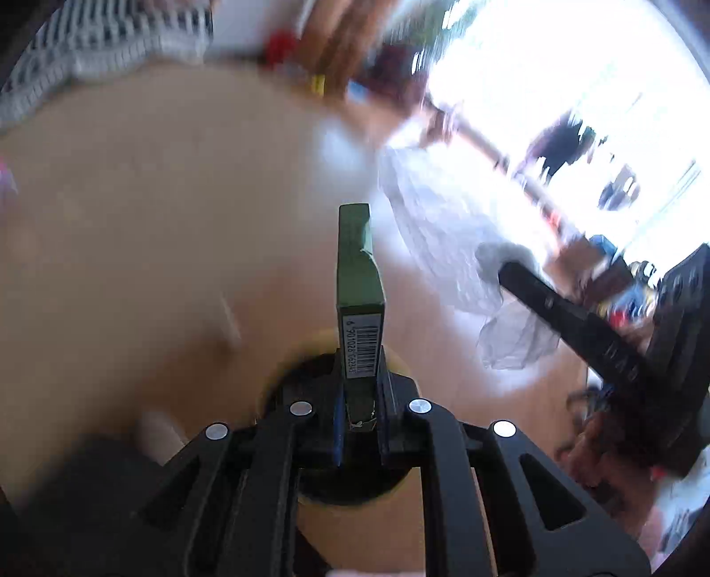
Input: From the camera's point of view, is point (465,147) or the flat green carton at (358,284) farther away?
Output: point (465,147)
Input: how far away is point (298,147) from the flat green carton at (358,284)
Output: approximately 0.242 meters
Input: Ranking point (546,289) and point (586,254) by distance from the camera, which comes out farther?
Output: point (586,254)
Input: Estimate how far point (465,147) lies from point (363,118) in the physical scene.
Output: approximately 1.286 meters
